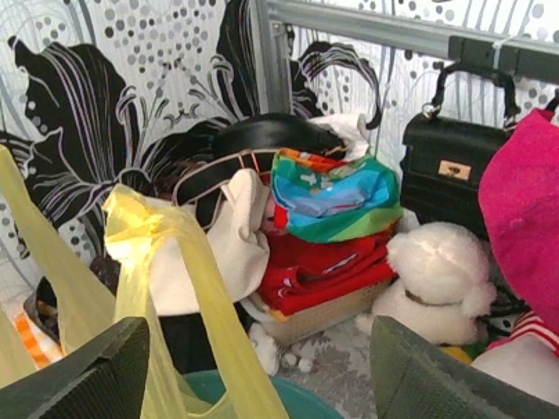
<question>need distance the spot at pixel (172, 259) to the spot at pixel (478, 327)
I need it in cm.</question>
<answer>46.5cm</answer>
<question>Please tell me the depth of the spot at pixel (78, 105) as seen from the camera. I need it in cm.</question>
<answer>79.9cm</answer>
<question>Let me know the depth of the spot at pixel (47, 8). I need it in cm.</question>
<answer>72.1cm</answer>
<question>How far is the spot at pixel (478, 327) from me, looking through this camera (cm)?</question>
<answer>75.5cm</answer>
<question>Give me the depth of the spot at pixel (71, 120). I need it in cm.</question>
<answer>80.0cm</answer>
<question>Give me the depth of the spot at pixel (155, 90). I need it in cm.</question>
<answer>87.2cm</answer>
